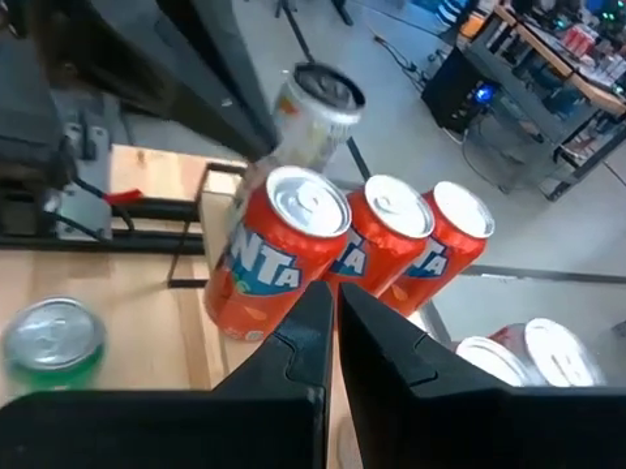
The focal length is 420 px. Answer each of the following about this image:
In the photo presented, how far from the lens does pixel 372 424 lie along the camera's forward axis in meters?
0.076

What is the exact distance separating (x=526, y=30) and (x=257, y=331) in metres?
3.284

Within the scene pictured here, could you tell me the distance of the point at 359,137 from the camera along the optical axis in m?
2.608

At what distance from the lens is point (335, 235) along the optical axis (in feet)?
0.782

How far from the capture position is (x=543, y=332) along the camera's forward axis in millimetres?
261

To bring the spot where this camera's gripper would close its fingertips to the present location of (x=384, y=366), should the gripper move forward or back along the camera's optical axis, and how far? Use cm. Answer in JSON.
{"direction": "back", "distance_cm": 4.2}

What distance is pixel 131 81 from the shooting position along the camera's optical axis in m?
0.141

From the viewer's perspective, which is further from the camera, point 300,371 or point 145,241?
point 145,241

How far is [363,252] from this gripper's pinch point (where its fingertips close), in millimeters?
170

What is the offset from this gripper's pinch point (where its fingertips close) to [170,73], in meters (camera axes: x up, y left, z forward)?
(0.066, 0.051, 0.017)

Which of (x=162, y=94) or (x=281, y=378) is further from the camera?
(x=162, y=94)

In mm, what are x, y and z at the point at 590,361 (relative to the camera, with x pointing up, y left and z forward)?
(-78, -169, 262)

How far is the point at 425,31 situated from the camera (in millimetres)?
4526

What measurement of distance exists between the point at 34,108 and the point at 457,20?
17.129ft

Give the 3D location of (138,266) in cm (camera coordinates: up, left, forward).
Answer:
(-3.6, 19.5, 47.0)

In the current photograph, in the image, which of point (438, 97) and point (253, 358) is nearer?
point (253, 358)

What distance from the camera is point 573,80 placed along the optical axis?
2544 millimetres

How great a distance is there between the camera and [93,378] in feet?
0.977

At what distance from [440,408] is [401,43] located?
14.448 feet

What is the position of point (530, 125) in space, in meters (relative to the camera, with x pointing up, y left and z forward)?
(0.797, -1.586, 3.114)

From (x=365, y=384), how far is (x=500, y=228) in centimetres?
276.6

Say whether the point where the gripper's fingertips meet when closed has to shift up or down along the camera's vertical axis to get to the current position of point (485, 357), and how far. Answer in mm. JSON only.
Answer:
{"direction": "down", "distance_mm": 48}

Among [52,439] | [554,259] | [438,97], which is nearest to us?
[52,439]

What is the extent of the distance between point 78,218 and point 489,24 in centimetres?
365.9

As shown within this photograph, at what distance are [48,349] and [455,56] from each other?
338.2 centimetres

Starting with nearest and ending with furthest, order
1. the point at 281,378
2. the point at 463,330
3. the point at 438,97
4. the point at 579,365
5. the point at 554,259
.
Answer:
the point at 281,378, the point at 579,365, the point at 463,330, the point at 554,259, the point at 438,97

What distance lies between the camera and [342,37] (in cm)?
360.7
